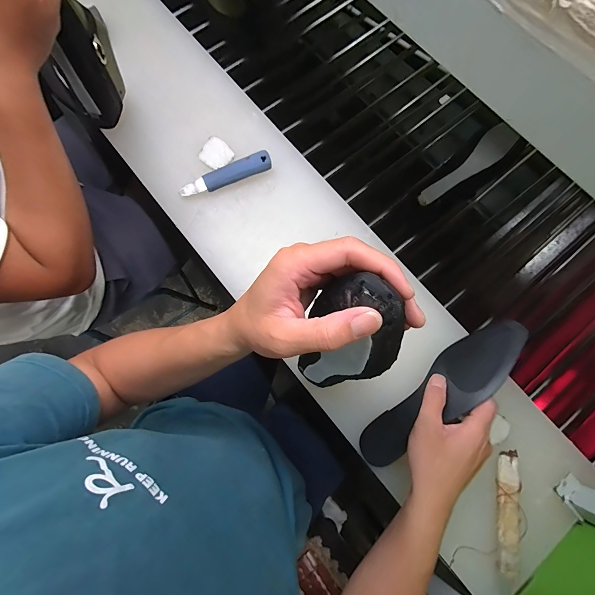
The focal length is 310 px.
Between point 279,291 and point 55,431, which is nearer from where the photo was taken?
point 279,291

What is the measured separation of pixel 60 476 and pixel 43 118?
36.0 centimetres

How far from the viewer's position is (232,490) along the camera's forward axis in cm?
31.4

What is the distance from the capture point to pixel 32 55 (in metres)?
0.327

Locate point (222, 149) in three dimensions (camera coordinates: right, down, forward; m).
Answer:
(-0.127, -0.251, 0.520)

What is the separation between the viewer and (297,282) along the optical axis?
8.55 inches

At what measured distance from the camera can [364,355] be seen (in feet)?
0.794

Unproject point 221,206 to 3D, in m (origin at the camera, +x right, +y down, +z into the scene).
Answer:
(-0.125, -0.151, 0.507)

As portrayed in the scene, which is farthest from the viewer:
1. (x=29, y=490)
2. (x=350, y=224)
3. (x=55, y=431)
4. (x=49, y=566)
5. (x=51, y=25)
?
(x=350, y=224)

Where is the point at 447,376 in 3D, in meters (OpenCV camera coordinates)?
(0.194, 0.103, 0.399)

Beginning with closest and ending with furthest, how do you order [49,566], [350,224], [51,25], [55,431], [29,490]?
1. [49,566]
2. [29,490]
3. [55,431]
4. [51,25]
5. [350,224]

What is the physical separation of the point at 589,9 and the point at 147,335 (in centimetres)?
43.7

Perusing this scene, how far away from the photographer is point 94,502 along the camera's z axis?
21.2cm

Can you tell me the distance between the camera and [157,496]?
24.9 centimetres

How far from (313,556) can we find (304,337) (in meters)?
0.624

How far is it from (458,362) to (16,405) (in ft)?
1.512

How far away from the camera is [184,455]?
313mm

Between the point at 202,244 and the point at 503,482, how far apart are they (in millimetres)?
546

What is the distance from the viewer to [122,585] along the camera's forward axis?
0.605ft

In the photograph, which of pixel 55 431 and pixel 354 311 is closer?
pixel 354 311

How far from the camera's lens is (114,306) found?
661 mm

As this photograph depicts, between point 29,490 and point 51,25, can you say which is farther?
point 51,25

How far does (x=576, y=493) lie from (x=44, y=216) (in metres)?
0.752
